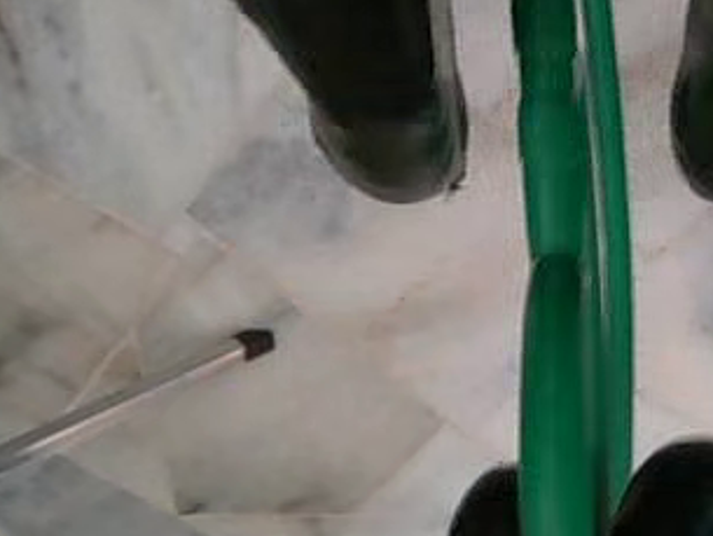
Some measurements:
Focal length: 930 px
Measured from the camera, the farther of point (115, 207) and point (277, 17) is point (115, 207).
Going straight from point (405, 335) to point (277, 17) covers 79.1 centimetres.
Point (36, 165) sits 88.4 centimetres from the camera.
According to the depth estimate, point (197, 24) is 78.5 centimetres from the camera.
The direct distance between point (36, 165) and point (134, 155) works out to 9.6 centimetres.
